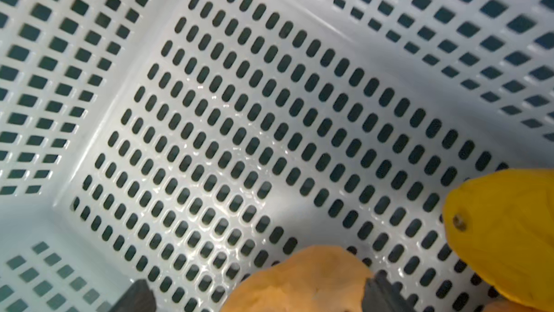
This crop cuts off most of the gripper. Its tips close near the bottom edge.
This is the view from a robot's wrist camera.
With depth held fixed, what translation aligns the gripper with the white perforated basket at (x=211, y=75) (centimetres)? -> 2.7 to the left, 2.9 up
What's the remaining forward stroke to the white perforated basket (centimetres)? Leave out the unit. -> 12.6
